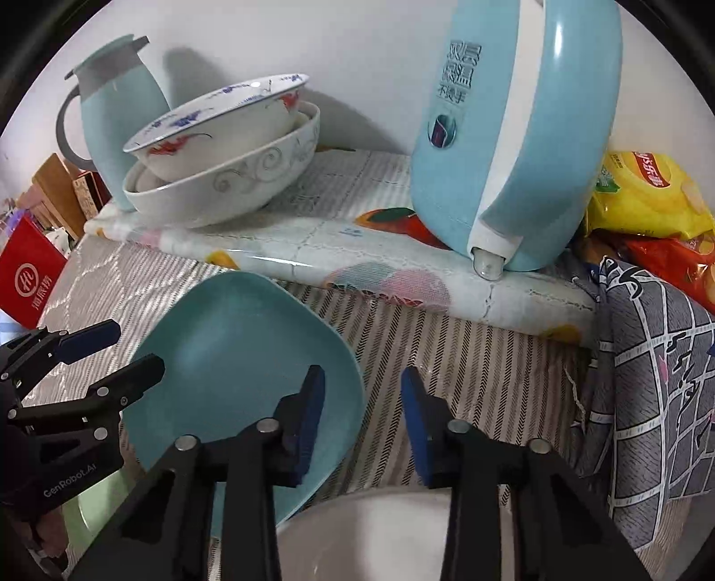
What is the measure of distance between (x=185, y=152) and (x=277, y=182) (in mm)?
75

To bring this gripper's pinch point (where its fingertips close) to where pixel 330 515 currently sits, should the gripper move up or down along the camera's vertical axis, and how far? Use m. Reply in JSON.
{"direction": "down", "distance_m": 0.039}

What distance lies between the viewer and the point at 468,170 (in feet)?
0.445

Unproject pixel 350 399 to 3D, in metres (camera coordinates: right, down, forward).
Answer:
(-0.006, 0.047, 0.130)

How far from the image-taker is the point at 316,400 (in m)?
0.097

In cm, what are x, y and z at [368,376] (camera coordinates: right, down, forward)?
(0.3, 4.2, 15.9)

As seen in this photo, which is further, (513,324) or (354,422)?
(513,324)

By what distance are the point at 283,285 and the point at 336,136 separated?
0.682 ft

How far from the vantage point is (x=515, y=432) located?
13.6 centimetres

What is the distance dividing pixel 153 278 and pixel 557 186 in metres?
0.295

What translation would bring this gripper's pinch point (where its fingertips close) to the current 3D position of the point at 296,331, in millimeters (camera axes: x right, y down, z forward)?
(-40, -20, 27)

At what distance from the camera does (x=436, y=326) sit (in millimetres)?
173

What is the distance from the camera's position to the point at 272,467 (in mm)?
64

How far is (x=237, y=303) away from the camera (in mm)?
169

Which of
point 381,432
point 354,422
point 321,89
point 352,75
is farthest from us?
point 321,89

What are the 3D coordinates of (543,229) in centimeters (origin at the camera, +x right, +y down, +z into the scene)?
(11.2, -4.6, 14.0)

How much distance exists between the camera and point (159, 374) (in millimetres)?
124

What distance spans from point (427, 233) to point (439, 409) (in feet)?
0.496

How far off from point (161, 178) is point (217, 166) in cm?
6.8

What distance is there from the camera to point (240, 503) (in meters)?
0.046

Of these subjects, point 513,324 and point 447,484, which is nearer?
point 447,484

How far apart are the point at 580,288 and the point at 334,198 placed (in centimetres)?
21.9

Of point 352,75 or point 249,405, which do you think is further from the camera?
point 352,75

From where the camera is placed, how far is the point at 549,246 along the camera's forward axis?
156 millimetres

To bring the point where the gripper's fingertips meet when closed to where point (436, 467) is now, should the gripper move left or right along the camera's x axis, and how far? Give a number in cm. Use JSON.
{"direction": "right", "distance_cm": 2.0}

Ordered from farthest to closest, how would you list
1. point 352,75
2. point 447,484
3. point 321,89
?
point 321,89, point 352,75, point 447,484

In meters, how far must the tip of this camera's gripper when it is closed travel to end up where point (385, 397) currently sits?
0.031
